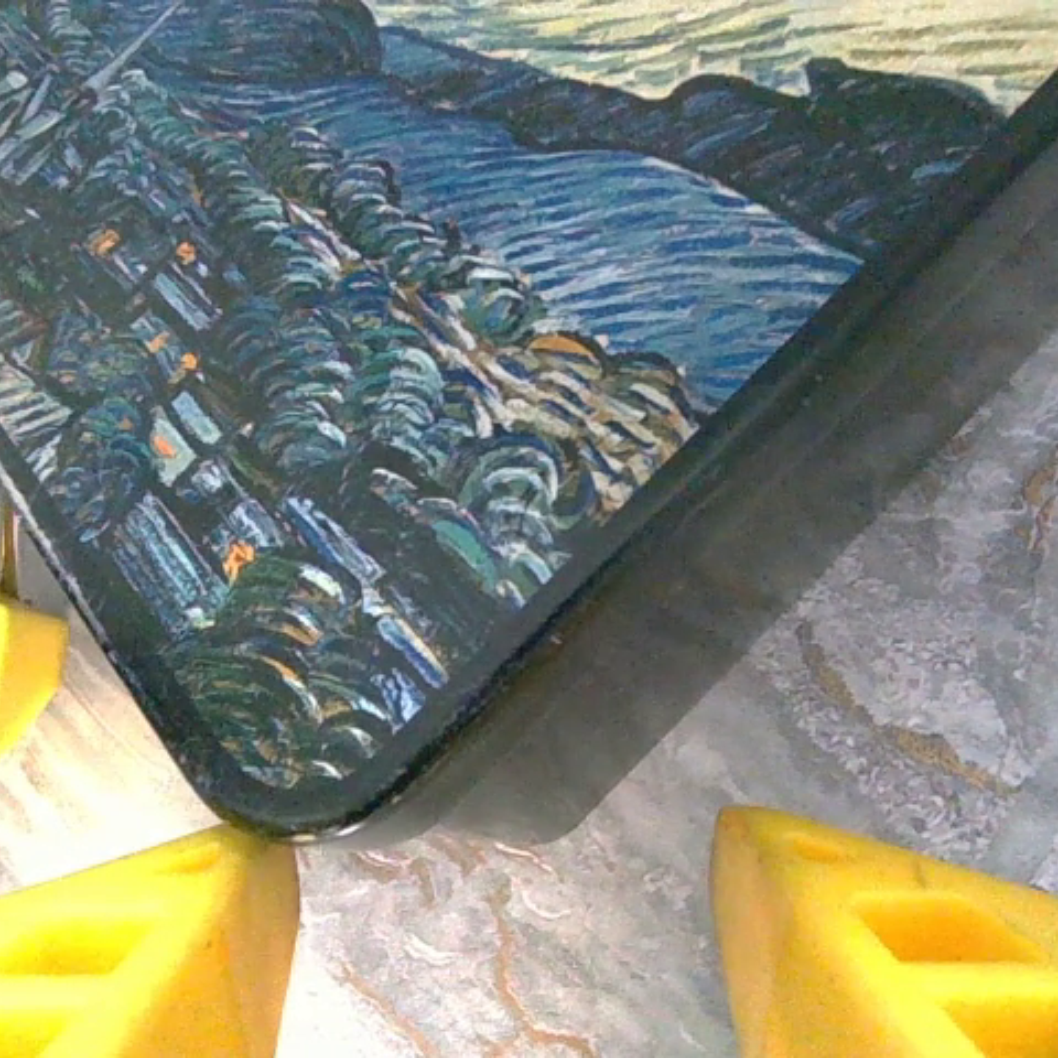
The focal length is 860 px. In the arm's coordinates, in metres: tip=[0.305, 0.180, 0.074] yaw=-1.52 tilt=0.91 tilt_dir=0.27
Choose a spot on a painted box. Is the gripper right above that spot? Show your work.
Painted box: at (450, 375)
Spot straight below the gripper: (506, 855)
Offset right in the picture ≈ 0.004 m
Offset up in the picture ≈ 0.041 m
Picture right, in the arm's axes = (cos(yaw), sin(yaw)) = (cos(-1.52), sin(-1.52)) = (0.051, -0.999)
Picture up, in the arm's axes = (-sin(yaw), cos(yaw)) = (0.999, 0.051)
Move = offset right * picture right + offset up * picture up = 0.004 * (0.051, -0.999) + 0.041 * (0.999, 0.051) = (0.041, -0.002) m
Target = tip + move = (0.305, 0.180) + (0.041, -0.002) = (0.346, 0.178) m
Length of the move = sqrt(0.041^2 + (-0.002)^2) = 0.041 m
Lined up (within 0.02 m)? 0.041 >= 0.02, so no
